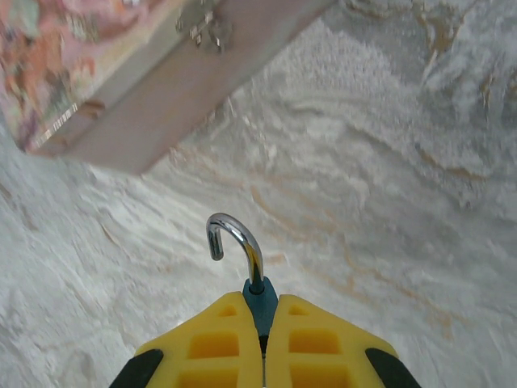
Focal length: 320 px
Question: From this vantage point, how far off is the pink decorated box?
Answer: roughly 164 mm

